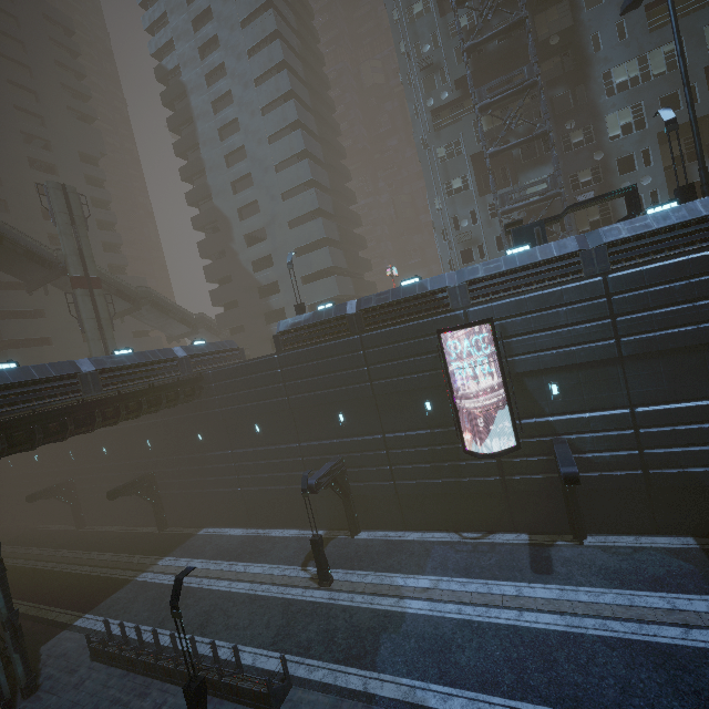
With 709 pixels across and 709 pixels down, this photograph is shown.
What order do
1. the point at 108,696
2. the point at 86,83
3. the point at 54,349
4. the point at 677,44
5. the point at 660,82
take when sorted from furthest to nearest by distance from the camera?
the point at 86,83 > the point at 54,349 > the point at 660,82 > the point at 677,44 > the point at 108,696

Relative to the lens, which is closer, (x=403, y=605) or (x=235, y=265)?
(x=403, y=605)

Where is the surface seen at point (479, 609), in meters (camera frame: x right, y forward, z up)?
(5.02, 14.28, -10.29)

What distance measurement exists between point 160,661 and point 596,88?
4256 centimetres

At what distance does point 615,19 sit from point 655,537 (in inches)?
1319

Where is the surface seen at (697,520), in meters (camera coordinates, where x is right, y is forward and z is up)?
(14.89, 15.40, -7.19)

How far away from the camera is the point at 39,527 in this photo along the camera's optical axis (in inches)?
1483

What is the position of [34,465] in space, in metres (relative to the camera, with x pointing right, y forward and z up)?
(-33.95, 37.66, -11.83)

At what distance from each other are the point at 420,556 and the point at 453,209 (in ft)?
87.8

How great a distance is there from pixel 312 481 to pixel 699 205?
2121 cm

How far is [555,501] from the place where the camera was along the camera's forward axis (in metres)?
17.6

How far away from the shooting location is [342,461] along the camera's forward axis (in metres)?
21.9

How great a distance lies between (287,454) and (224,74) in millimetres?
41665

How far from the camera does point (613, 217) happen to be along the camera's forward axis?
2652 cm

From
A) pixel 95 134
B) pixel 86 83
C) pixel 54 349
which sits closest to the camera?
pixel 54 349

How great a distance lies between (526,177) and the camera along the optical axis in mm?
27094

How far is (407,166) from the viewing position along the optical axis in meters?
63.6

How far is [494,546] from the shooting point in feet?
58.5

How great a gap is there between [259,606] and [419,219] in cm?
6139

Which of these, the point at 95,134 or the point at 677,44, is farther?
the point at 95,134

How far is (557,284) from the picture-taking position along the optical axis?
16.5 metres

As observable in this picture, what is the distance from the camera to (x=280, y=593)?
1811 centimetres
